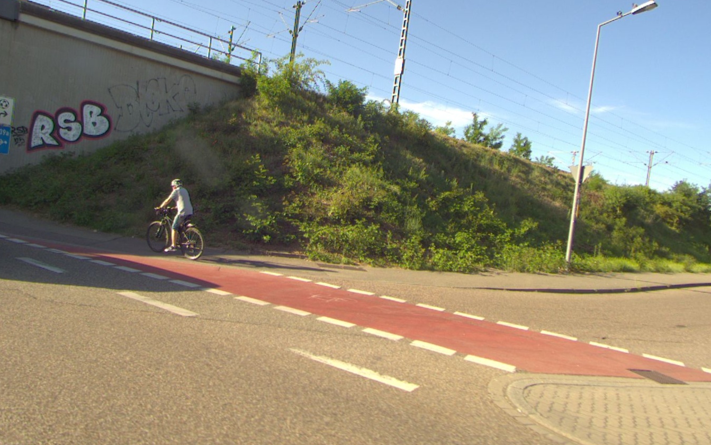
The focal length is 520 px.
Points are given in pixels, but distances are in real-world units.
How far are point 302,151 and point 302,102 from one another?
4.50 metres

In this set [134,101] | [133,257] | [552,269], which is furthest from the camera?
[134,101]

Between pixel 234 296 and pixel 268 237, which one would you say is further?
pixel 268 237

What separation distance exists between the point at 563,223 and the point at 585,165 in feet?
38.2

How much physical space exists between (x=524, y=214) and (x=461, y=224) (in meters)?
8.46

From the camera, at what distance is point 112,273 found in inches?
321

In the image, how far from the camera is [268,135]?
1900 cm

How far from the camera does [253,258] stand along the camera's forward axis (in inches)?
490

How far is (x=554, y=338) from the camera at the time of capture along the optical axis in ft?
26.7

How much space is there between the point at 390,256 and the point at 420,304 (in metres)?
5.39

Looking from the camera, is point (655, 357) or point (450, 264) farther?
point (450, 264)

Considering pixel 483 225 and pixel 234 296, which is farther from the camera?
pixel 483 225

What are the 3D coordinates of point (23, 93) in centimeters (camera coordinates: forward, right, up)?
(1765, -1178, 440)

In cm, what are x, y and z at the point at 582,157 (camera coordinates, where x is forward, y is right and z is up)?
(1871, 778, 217)

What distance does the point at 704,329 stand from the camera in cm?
1133

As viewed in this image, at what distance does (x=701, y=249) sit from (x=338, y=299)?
4528 cm

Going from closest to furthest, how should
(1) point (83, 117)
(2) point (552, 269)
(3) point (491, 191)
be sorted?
(2) point (552, 269)
(1) point (83, 117)
(3) point (491, 191)

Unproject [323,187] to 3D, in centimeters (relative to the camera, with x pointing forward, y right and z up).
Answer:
(1715, -107, 110)

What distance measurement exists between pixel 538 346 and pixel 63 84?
1852 cm

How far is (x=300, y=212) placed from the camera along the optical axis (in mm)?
15930

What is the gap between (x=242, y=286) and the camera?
28.3 feet

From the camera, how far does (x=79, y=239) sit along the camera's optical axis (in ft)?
38.4

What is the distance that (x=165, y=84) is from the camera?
69.3 feet
